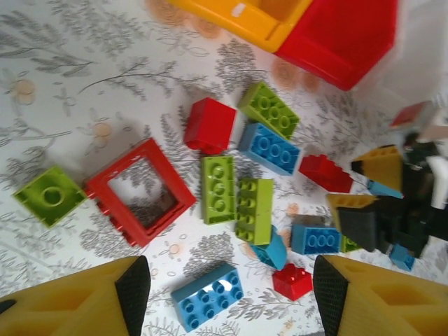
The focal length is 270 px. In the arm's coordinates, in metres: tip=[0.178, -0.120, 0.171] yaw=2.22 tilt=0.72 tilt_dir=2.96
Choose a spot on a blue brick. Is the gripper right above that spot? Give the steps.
Blue brick: at (208, 296)
Spot straight below the gripper: (137, 217)
Error right in the picture ≈ 0.064 m
Error up in the picture ≈ -0.078 m
Picture right, in the arm's axes = (cos(yaw), sin(yaw)) = (cos(2.22), sin(2.22)) = (-0.605, 0.797)
Picture up, in the arm's axes = (-sin(yaw), cos(yaw)) = (-0.797, -0.605)
Move = error right * picture right + error up * picture up = 0.064 * (-0.605, 0.797) + (-0.078) * (-0.797, -0.605) = (0.023, 0.098) m
Target = tip + move = (0.178, -0.120) + (0.023, 0.098) = (0.201, -0.022) m
Distance to move = sqrt(0.023^2 + 0.098^2) = 0.101 m
Lined up (within 0.02 m)? 0.101 >= 0.02, so no
